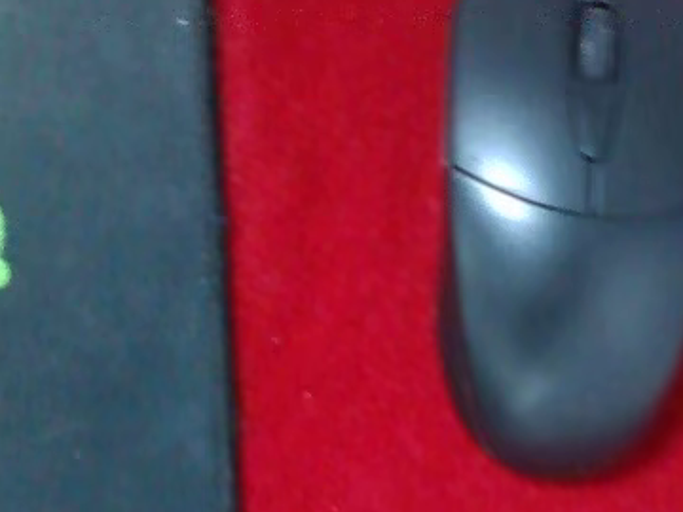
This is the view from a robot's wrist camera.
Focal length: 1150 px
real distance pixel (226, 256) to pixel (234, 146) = 0.025 m
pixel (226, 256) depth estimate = 0.262 m
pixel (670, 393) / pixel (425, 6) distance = 0.104 m
